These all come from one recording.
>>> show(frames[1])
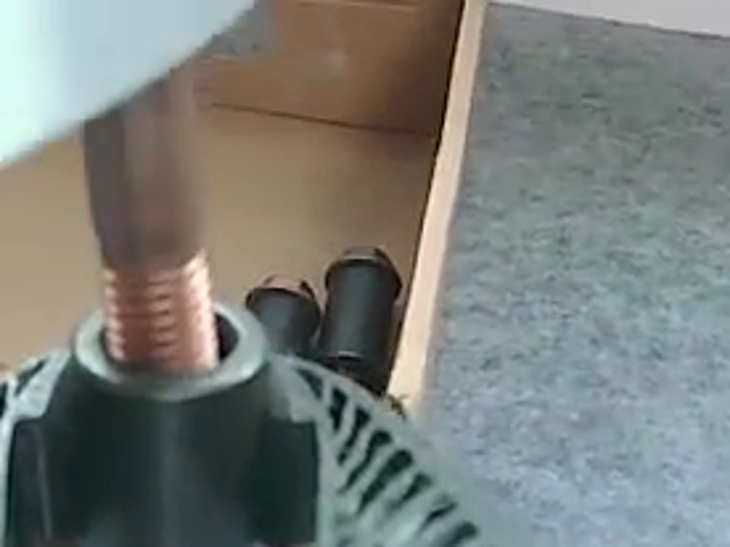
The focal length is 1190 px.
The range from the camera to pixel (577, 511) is 28.4cm.
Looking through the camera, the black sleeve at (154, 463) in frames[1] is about 10.8cm away.
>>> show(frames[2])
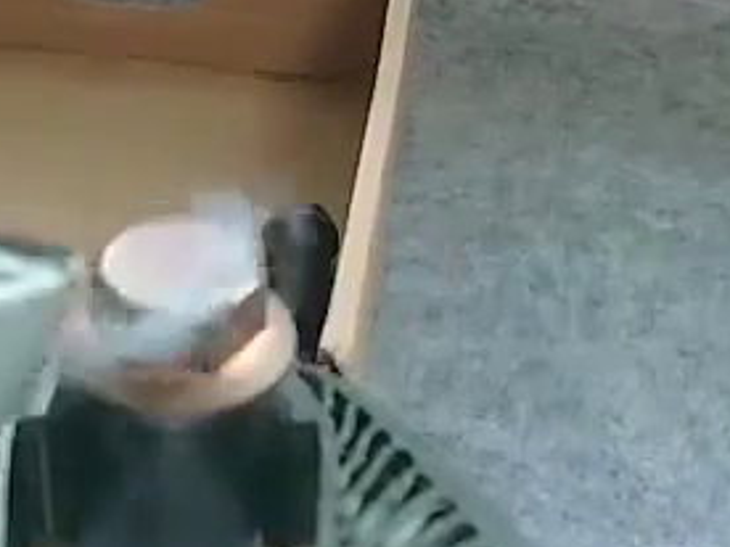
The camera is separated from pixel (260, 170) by 34.6cm.
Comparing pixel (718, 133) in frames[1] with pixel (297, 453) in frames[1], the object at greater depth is pixel (718, 133) in frames[1].
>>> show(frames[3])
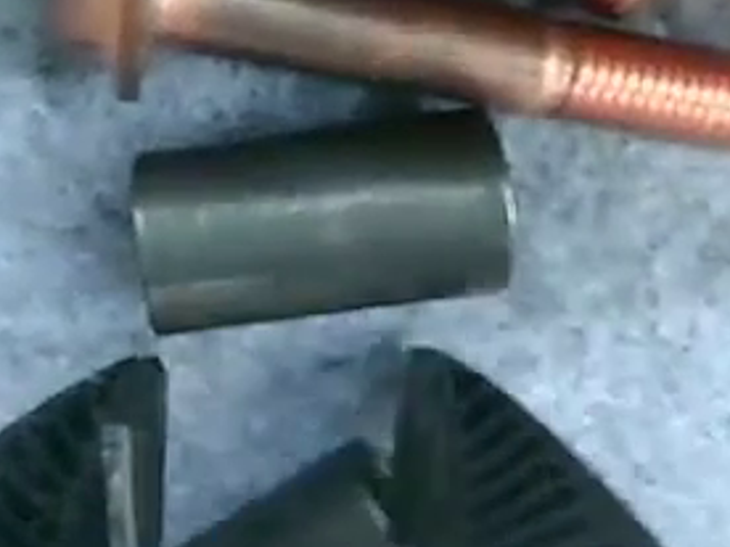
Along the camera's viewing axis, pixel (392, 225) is 10.6cm out.
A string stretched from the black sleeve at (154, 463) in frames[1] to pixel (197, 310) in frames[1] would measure 1.4cm.
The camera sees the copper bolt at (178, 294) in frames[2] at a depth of 10.5cm.
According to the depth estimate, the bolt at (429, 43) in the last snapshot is 10.5cm from the camera.
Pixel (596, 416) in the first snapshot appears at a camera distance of 30.3cm.
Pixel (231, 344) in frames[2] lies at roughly 10.7cm from the camera.
